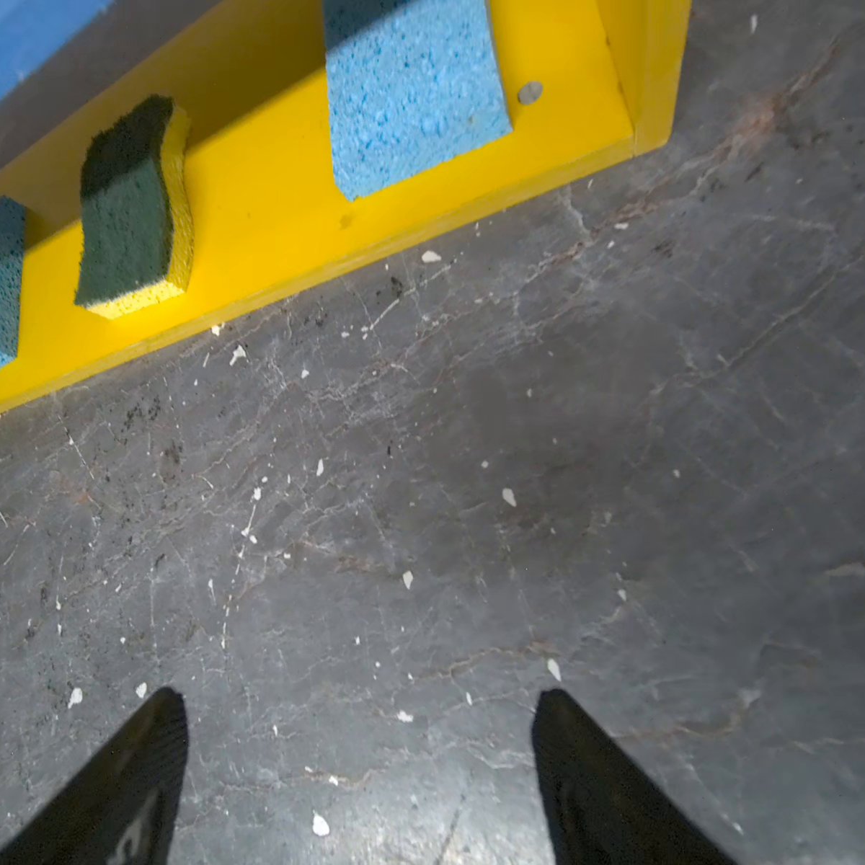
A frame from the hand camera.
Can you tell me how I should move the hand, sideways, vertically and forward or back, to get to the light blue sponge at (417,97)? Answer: The fingertips need to go 2.0 cm to the right, 11.5 cm up and 18.1 cm forward.
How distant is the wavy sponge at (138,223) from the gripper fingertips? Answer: That's about 26.1 cm.
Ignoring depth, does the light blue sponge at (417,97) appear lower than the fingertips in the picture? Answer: No.
